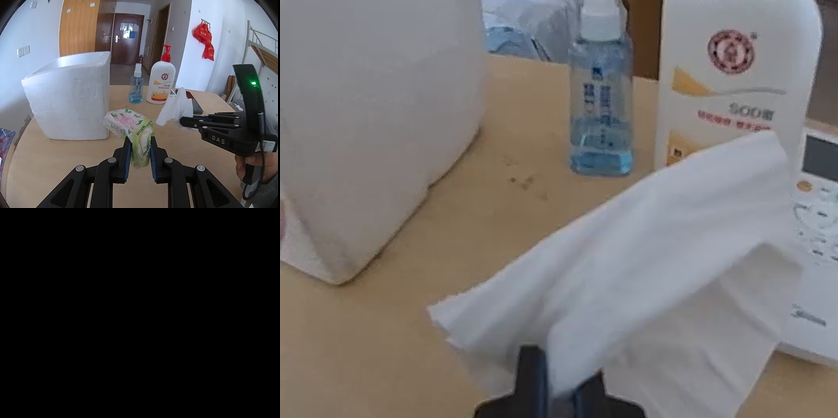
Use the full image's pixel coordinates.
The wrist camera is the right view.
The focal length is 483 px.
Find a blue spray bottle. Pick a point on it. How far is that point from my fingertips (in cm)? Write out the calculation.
Where the fingertips would meet: at (561, 370), depth ~ 12.9 cm
Blue spray bottle: at (600, 96), depth ~ 26.9 cm
Ahead = object depth - fingertip depth = 26.9 - 12.9 = 14.0 cm
Right of the fingertips ~ 2.4 cm
Down from the fingertips ~ -11.8 cm
Total distance = sqrt(ahead**2 + right**2 + down**2) = sqrt(14.0**2 + 2.4**2 + (-11.8)**2) = 18.5 cm
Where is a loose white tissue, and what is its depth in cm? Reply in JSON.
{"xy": [651, 253], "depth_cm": 11.7}
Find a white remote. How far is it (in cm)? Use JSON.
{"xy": [824, 238], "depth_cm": 22.8}
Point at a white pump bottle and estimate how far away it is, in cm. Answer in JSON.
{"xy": [737, 57], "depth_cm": 20.3}
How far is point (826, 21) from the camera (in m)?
2.648
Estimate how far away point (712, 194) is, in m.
0.126
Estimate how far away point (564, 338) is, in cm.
11.4
